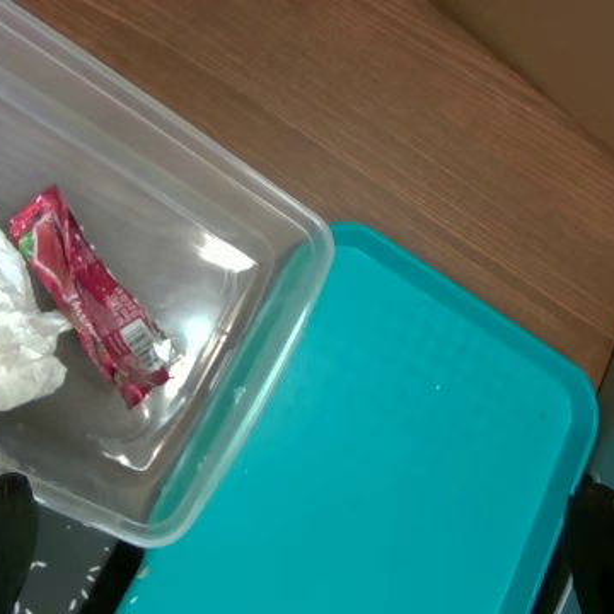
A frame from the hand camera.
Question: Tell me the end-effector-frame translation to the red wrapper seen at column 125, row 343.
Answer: 4.1 inches to the left, 3.4 inches down, 8.2 inches forward

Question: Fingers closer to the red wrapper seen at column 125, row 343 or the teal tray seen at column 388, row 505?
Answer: closer: the red wrapper

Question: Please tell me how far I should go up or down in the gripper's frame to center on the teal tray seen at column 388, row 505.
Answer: 9.4 inches down

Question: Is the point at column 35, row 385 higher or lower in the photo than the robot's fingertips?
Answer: higher

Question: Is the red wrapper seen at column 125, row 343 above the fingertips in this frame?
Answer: yes

